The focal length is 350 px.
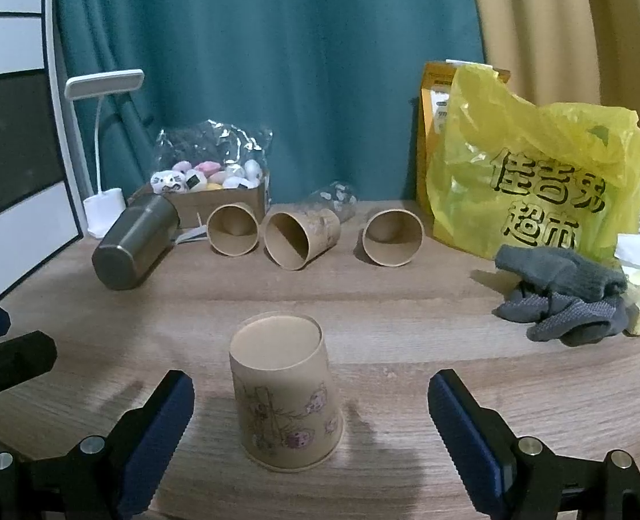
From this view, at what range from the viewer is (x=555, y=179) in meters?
0.358

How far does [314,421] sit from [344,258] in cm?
28.3

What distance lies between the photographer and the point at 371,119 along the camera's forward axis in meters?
0.582

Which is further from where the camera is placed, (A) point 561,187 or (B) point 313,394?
(A) point 561,187

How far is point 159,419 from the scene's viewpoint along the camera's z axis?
8.3 cm

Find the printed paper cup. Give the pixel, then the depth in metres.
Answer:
[285, 395], 0.170 metres

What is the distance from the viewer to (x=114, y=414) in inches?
9.04

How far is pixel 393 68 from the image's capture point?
20.99 inches

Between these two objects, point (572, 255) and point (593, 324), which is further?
point (572, 255)

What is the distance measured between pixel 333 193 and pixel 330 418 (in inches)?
15.48

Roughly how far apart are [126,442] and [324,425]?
0.459 feet

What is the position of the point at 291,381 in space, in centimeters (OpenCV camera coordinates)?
(-1.4, 6.0, 16.9)

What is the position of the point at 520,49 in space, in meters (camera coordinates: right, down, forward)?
(0.371, -0.394, 0.492)

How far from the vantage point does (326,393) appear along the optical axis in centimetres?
18.5

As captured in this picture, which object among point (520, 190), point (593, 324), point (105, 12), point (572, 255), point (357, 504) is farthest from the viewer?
point (105, 12)

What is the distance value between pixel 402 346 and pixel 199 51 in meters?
0.597

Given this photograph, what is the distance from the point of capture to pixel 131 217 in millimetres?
433

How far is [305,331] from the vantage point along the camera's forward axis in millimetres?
195
